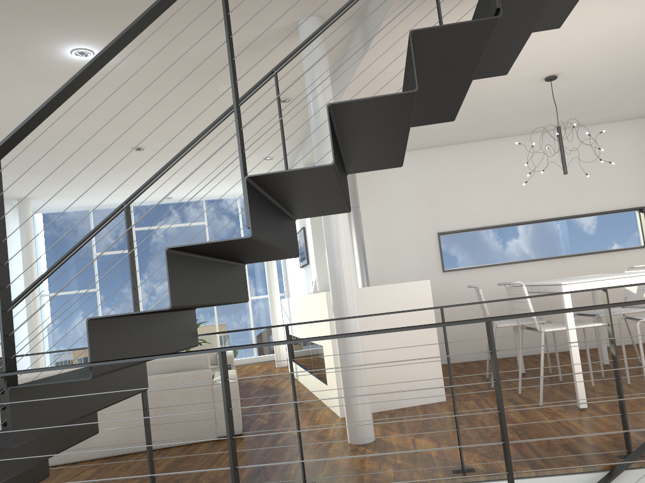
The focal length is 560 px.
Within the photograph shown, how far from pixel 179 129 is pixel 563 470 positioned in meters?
3.95

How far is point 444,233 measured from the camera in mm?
5667

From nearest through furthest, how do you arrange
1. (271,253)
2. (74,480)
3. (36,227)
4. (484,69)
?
(271,253), (484,69), (74,480), (36,227)

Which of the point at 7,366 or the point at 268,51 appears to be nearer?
the point at 7,366

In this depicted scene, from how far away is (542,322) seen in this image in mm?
4089

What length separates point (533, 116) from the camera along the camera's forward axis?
5.01 meters

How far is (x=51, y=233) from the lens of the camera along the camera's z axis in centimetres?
768

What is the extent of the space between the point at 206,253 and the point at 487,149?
4.54m

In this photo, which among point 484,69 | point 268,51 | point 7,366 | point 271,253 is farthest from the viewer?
point 268,51

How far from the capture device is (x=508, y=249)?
569cm

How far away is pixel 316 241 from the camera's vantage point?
5803 millimetres

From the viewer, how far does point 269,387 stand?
542cm

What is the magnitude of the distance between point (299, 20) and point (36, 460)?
8.45ft

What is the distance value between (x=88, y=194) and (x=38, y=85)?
3.37 meters

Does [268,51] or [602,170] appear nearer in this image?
[268,51]

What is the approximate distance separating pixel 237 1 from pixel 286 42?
1.89 ft

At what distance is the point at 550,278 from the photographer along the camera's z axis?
5.55 m

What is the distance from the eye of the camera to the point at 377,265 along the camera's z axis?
573cm

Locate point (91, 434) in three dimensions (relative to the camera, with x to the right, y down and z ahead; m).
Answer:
(-1.00, 0.77, 2.40)

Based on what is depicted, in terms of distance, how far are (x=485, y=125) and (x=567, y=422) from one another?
3.03 meters

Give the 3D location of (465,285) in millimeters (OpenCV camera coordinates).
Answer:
(1437, 300, 5624)

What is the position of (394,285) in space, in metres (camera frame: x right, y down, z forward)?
(0.50, 0.20, 3.86)

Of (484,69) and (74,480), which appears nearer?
(484,69)
